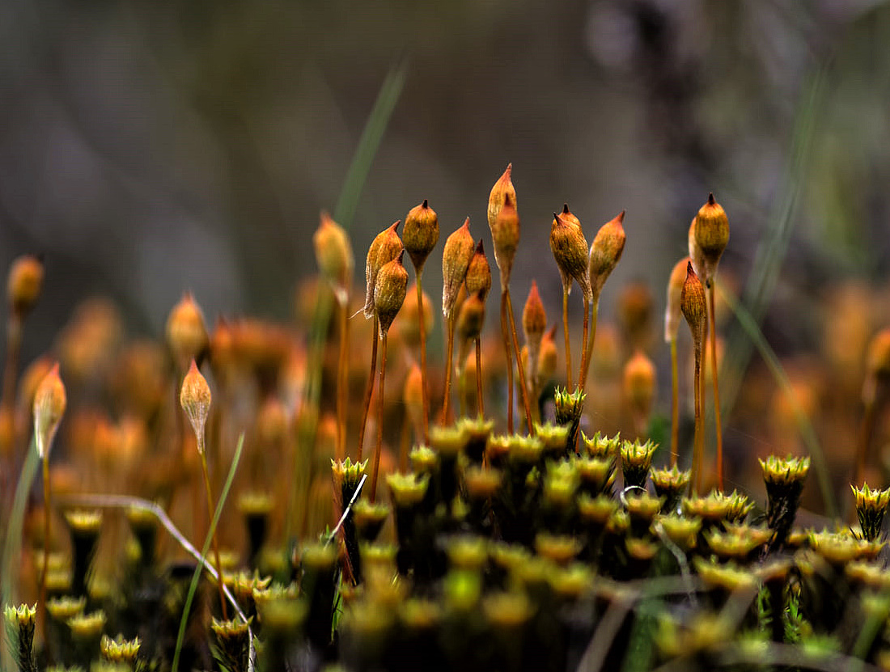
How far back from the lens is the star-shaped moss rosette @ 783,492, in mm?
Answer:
~101 mm.
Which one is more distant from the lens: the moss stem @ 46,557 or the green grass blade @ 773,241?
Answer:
The green grass blade.
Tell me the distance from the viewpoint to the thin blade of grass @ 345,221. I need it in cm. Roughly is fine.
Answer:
~12 cm.
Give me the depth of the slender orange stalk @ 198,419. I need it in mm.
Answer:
~107 mm.
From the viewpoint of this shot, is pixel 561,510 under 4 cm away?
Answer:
No.
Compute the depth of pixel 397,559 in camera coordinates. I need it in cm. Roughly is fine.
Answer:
~9 cm.
